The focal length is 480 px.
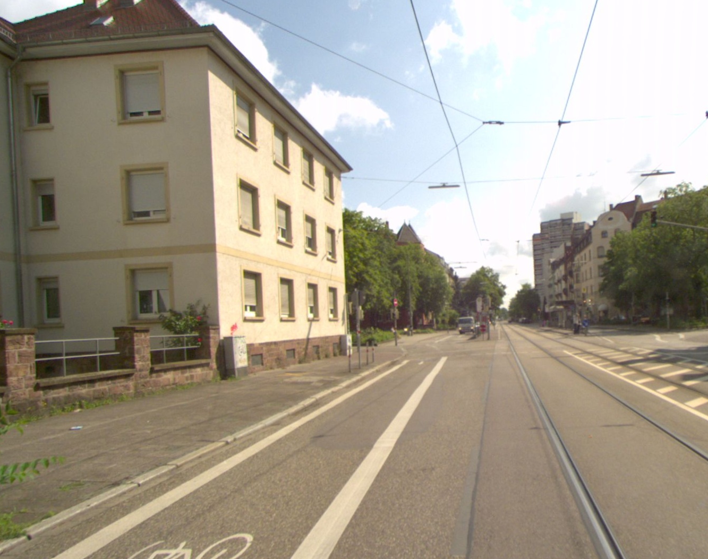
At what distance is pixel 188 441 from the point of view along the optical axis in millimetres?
8034

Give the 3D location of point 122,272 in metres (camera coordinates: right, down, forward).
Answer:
(-6.54, -0.10, 16.60)

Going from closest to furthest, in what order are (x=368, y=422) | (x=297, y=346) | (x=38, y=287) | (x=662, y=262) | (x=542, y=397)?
(x=368, y=422) < (x=542, y=397) < (x=38, y=287) < (x=297, y=346) < (x=662, y=262)

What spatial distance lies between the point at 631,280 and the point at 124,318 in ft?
158

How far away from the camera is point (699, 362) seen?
13.0 m

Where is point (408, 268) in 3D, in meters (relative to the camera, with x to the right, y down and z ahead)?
(7.87, -1.42, 64.86)

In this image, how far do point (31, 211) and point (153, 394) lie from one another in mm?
8364

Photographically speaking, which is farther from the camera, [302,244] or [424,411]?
[302,244]

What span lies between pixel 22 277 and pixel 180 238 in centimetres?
505

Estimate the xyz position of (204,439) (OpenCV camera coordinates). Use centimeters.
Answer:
(-220, 253, 812)

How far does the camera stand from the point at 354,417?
8.98 metres

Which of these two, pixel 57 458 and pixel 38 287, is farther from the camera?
pixel 38 287

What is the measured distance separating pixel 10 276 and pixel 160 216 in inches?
180

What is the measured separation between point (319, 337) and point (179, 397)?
1046 centimetres

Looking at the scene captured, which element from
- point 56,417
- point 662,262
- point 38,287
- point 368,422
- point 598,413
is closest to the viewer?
point 598,413

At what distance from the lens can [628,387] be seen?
9.64m

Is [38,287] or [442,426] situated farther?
[38,287]

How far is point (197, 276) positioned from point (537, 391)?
37.0 feet

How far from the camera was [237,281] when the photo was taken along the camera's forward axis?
16799 mm

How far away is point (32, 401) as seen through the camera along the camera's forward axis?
32.6ft

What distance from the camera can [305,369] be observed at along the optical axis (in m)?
19.1

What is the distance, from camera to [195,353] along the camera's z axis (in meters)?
15.2

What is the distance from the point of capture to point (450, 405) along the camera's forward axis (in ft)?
30.0
